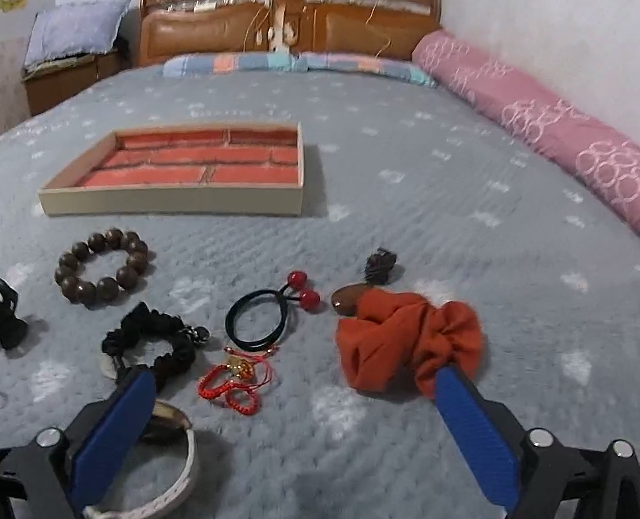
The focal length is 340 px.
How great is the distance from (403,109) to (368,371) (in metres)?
0.86

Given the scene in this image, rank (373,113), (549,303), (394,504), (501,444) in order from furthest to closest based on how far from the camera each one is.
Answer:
(373,113), (549,303), (394,504), (501,444)

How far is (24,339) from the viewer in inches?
7.57

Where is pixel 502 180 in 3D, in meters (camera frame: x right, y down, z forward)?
(0.304, -0.130, 0.502)

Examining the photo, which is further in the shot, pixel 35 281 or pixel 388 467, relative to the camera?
pixel 35 281

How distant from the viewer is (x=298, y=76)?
1240 mm

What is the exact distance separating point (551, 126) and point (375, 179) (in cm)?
62.6

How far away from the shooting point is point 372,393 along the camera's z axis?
19.8 cm

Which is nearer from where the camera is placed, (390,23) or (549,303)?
(549,303)

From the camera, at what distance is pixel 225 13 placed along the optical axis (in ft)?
4.98

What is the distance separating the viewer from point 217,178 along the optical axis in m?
0.42

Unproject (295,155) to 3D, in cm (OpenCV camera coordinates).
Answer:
(-3.6, -15.6, 49.8)

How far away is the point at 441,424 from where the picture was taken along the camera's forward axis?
7.07 inches

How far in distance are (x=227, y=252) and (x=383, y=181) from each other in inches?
9.59

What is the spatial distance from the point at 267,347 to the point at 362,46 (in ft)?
6.20

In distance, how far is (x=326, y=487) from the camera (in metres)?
0.15

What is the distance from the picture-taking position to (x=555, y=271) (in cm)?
31.4

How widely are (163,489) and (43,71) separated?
225.6 cm

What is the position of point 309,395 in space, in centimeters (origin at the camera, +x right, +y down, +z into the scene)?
(-0.5, 8.2, 19.6)

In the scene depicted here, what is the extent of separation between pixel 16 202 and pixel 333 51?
1.75 metres

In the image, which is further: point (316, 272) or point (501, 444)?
point (316, 272)

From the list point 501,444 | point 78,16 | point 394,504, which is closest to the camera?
point 501,444

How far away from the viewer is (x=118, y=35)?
4.875ft
